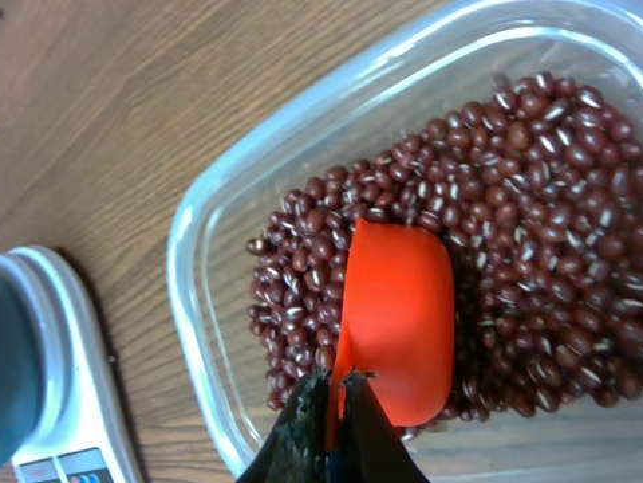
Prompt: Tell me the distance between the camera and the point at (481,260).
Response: approximately 135 millimetres

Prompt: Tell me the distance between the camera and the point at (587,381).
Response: approximately 112 millimetres

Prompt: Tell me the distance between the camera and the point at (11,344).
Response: approximately 279 millimetres

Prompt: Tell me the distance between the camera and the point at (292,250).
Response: approximately 158 millimetres

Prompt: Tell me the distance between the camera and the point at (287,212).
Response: approximately 158 millimetres

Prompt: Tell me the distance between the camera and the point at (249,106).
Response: approximately 229 millimetres

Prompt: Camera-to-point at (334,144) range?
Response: approximately 132 millimetres

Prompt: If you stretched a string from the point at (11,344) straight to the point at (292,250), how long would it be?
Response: approximately 226 millimetres

